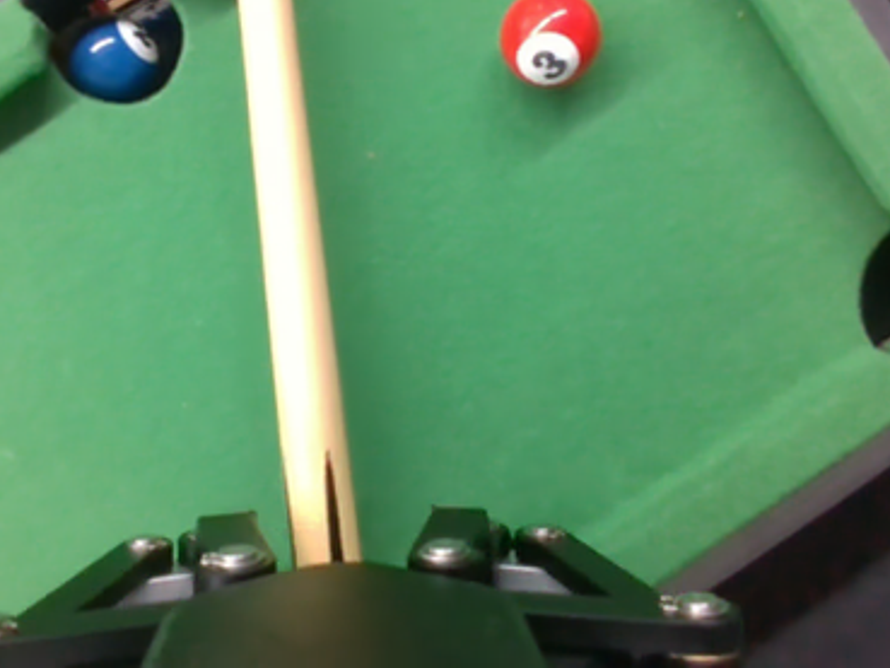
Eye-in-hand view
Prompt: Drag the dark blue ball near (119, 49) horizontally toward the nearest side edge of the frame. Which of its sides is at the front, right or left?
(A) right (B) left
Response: B

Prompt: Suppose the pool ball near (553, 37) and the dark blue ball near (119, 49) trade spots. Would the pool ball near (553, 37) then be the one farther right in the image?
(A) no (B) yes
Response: A

